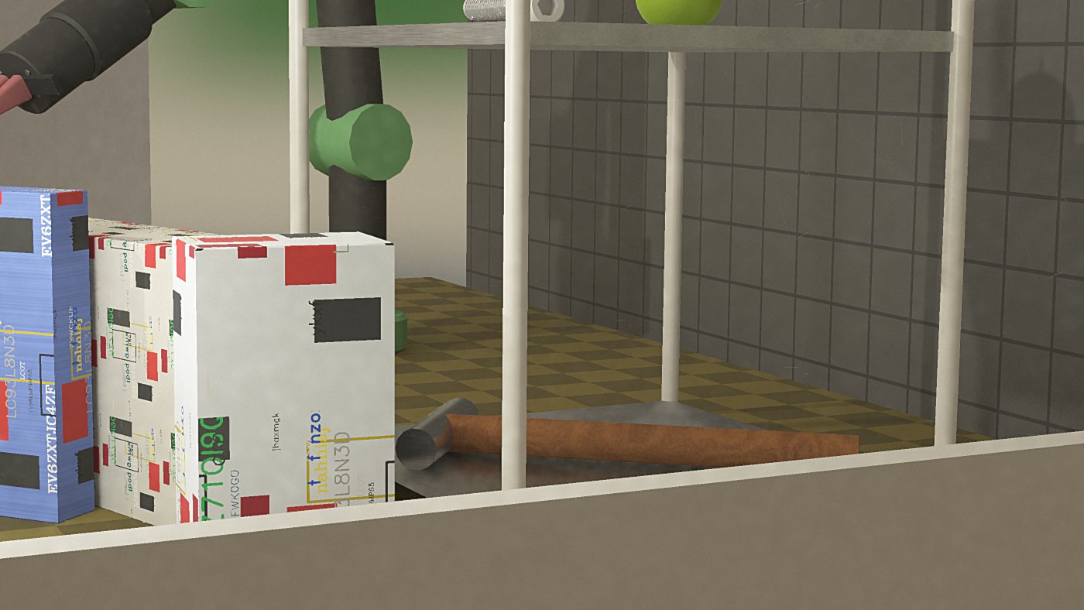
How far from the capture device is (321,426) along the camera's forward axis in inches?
36.09

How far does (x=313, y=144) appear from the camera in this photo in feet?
5.40

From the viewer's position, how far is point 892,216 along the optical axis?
149.1cm

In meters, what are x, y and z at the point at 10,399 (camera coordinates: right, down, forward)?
(-0.307, 0.055, 1.039)

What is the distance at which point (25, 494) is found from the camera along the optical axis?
104.3 centimetres

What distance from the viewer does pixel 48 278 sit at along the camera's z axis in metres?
1.02

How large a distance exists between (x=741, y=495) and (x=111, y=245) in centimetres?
49.9

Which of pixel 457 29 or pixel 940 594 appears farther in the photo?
pixel 457 29

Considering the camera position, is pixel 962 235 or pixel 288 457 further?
pixel 962 235

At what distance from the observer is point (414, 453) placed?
1.13 meters

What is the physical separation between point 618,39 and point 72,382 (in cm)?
37.3

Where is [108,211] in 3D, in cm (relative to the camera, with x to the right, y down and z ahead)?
(-154.7, -33.3, 641.3)

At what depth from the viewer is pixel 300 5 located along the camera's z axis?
1191 millimetres

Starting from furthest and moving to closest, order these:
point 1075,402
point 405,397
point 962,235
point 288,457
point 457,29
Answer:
point 405,397
point 1075,402
point 962,235
point 457,29
point 288,457

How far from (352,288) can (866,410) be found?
613 millimetres

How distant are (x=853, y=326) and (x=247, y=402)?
0.77 m

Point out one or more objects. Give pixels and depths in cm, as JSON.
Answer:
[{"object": "hammer", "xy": [612, 441], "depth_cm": 114.8}]

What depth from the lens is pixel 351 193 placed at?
1.63m
